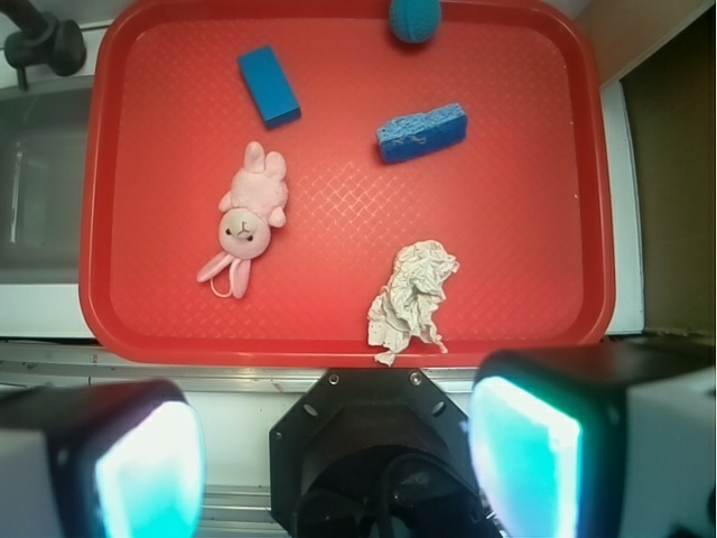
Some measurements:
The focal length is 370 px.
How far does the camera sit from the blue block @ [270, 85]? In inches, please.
11 inches from the camera.
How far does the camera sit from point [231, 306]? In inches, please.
11 inches from the camera.
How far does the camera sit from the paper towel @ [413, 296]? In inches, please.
10 inches from the camera.
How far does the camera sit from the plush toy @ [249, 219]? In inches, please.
10 inches from the camera.
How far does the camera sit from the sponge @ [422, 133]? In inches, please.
11 inches from the camera.
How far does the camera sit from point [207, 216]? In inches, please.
11 inches from the camera.
